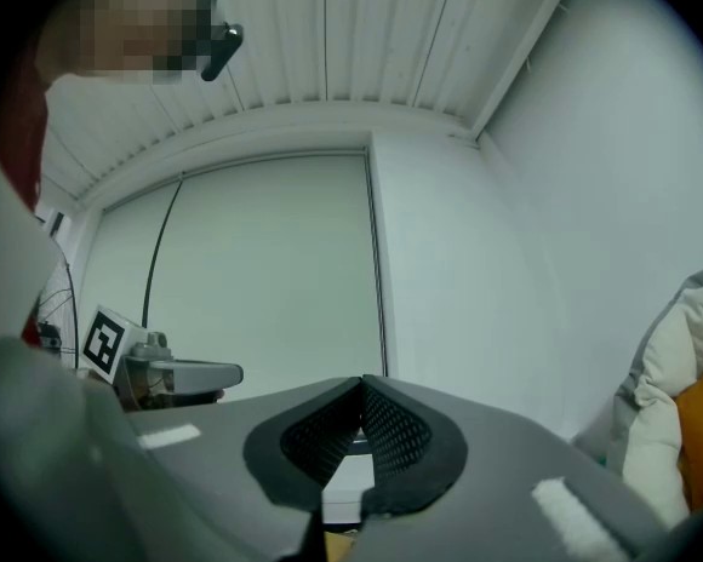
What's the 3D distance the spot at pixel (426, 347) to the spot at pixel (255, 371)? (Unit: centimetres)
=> 93.4 cm
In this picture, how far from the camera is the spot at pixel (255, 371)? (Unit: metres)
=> 0.919 m
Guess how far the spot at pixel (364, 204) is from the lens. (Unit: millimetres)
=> 1260 mm
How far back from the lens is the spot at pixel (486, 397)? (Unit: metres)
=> 0.703 m
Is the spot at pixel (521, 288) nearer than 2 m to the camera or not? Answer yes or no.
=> yes
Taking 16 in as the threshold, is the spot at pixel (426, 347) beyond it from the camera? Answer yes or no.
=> yes
